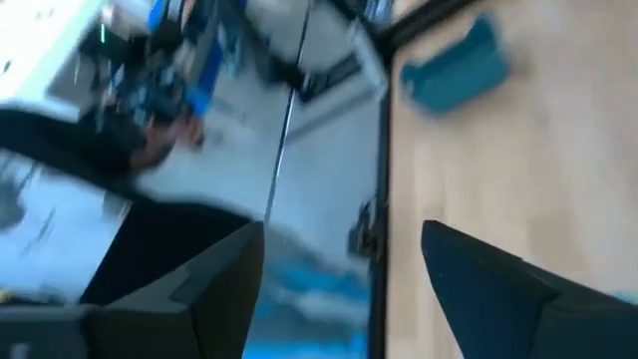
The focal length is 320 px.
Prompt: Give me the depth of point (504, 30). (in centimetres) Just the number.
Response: 48.5

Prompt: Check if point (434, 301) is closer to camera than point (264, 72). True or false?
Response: True

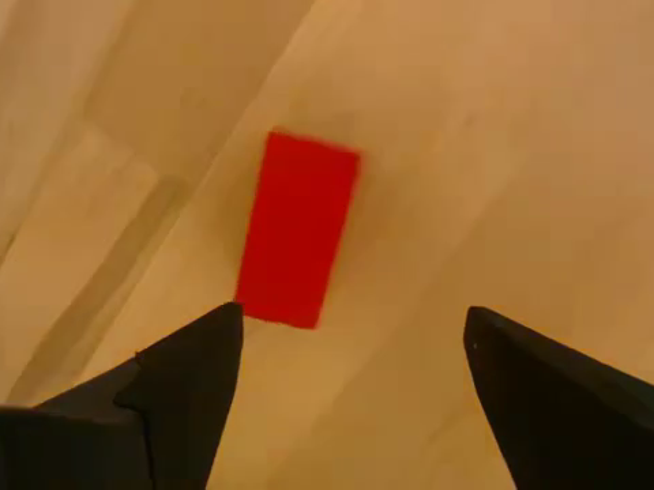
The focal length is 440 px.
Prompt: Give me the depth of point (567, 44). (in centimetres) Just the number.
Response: 18.0

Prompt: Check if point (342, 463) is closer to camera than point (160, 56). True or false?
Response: False

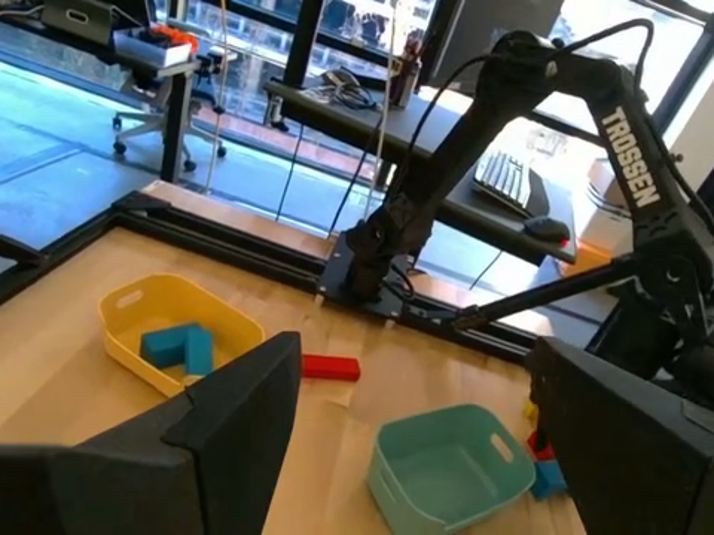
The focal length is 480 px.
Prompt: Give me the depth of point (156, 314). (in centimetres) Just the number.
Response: 54.2

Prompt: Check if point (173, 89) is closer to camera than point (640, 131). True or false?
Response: False

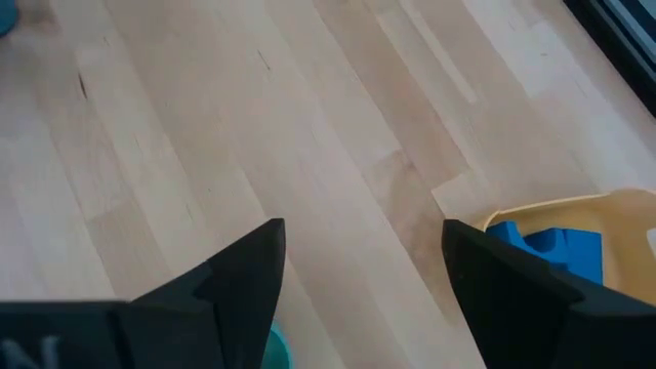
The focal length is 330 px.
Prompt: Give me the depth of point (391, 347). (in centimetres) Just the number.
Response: 27.7

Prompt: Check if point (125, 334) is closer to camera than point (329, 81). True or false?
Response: True

